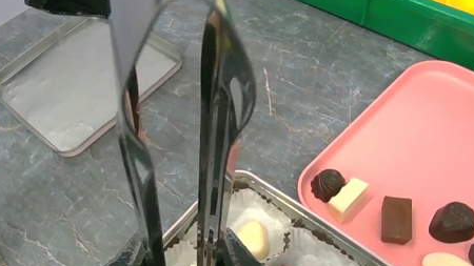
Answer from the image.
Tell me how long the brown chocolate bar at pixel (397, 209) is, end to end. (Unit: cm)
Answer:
3.7 cm.
